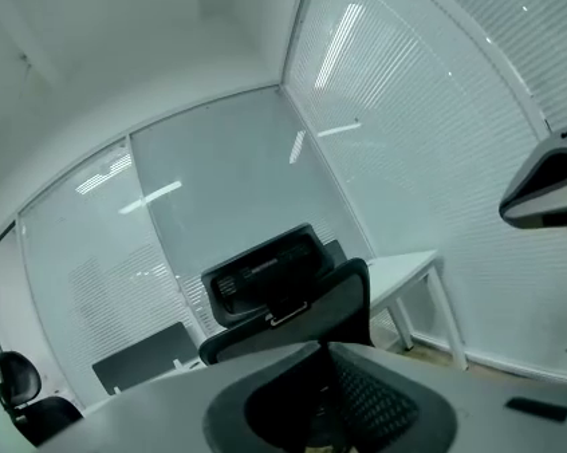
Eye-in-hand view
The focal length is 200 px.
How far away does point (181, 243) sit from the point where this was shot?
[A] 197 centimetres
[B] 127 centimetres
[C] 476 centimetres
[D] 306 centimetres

[B] 127 centimetres

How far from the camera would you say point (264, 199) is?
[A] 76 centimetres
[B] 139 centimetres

[B] 139 centimetres

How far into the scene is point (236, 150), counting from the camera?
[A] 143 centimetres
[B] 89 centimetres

[A] 143 centimetres

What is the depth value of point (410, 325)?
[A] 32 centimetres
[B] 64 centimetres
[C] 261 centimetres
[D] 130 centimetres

[D] 130 centimetres

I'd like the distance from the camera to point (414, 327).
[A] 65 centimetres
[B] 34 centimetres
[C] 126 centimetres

[C] 126 centimetres

